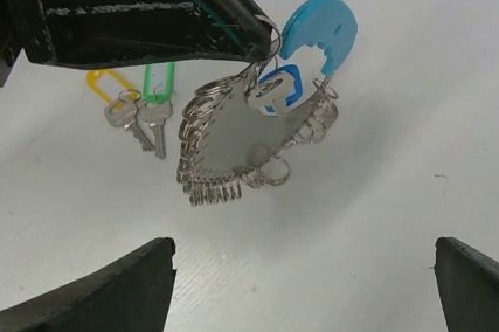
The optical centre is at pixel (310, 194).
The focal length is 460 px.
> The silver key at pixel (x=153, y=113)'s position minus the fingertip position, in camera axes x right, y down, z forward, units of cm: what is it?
(-12.0, -7.9, 20.3)
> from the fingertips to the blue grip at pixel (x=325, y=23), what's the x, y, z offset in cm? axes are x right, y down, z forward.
(0.9, -9.9, 7.1)
